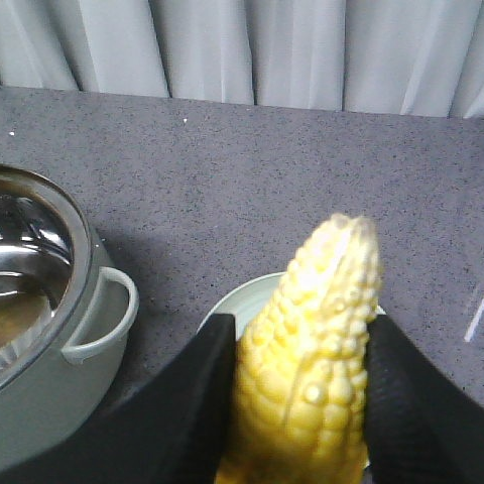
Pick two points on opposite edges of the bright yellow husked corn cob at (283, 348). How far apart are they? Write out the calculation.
Actual span ≈ 2.9 cm
Endpoints: (238, 345), (363, 355)
Span in pixels = √((363 − 238)² + (355 − 345)²) = 125 px
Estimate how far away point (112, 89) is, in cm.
72.8
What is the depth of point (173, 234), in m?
0.574
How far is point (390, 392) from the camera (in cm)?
9.5
